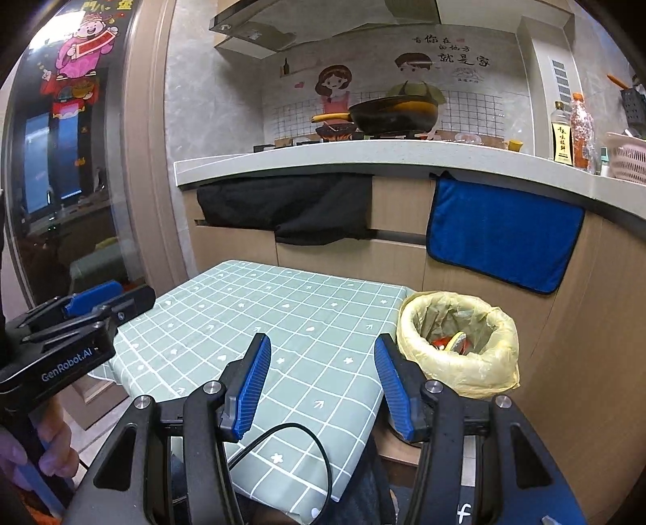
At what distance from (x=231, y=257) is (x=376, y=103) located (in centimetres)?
72.2

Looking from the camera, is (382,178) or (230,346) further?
(382,178)

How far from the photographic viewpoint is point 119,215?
2.828ft

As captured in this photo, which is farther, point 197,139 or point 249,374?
point 197,139

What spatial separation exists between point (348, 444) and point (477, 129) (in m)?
1.127

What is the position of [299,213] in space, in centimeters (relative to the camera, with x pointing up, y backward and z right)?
(16.3, -65.6, -5.7)

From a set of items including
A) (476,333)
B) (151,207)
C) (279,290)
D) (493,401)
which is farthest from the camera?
(151,207)

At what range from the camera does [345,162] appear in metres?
0.526

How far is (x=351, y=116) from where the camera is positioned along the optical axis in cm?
70.5

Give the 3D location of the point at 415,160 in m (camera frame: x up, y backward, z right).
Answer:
(0.234, -0.451, 0.195)

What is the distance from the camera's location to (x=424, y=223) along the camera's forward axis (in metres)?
0.517

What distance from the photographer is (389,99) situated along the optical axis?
0.557 metres

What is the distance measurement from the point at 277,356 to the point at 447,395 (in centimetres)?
36.0

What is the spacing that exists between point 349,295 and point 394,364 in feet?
1.584

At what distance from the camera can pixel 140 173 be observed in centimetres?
72.8

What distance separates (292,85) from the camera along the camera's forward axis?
1.041 metres

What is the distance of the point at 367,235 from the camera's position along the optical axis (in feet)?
1.982
